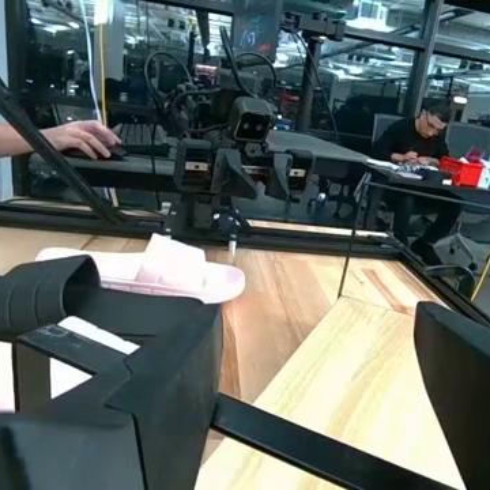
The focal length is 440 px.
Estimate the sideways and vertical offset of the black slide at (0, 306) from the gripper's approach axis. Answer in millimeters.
Left 267 mm; down 135 mm
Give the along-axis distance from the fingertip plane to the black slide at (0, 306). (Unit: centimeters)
25.4 cm
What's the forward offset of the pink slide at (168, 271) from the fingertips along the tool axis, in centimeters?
37.2 cm
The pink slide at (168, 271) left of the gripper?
Yes
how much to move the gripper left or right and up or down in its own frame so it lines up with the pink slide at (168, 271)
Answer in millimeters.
Left 144 mm; down 151 mm
